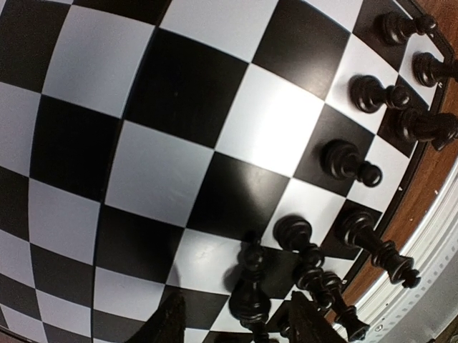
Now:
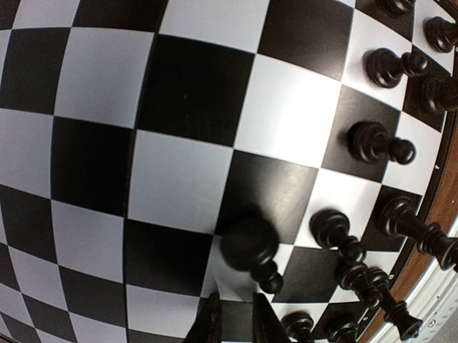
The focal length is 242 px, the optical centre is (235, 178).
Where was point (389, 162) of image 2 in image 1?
[356, 181]
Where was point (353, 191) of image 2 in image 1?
[319, 201]
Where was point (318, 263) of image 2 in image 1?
[278, 263]
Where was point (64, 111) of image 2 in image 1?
[52, 91]
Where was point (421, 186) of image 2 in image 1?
[382, 204]
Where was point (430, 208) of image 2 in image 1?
[388, 224]
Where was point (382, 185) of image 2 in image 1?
[346, 199]
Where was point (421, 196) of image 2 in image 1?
[381, 213]
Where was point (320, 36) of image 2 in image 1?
[313, 55]
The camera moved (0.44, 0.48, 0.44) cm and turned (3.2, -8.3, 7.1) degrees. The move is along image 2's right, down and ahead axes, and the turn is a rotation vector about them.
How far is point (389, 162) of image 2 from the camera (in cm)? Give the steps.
In image 1: (356, 181)
Lens distortion: too large to triangulate
Depth by eye ~ 8.5 cm
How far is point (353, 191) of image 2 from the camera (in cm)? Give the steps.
In image 1: (319, 201)
Lens distortion: too large to triangulate
Depth by eye ~ 8.6 cm
